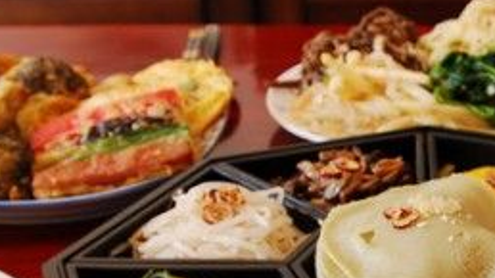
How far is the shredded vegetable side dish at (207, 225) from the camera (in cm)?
59.2
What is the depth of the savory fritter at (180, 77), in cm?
77.7
